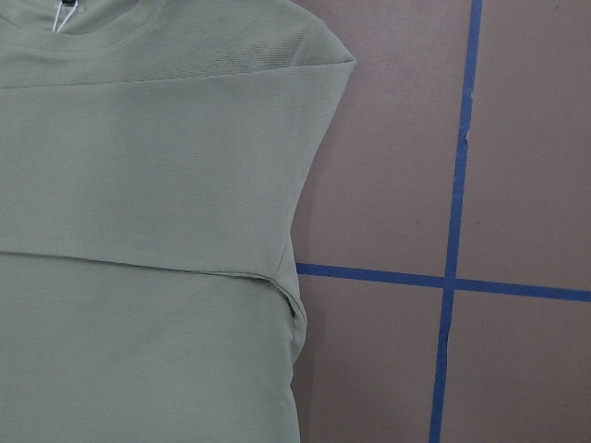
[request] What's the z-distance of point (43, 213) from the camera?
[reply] roughly 36.4 cm
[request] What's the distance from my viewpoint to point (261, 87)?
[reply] roughly 37.5 cm
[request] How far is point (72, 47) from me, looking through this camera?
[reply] roughly 37.0 cm
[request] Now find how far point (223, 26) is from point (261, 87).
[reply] roughly 6.3 cm
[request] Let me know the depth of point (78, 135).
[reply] roughly 36.6 cm
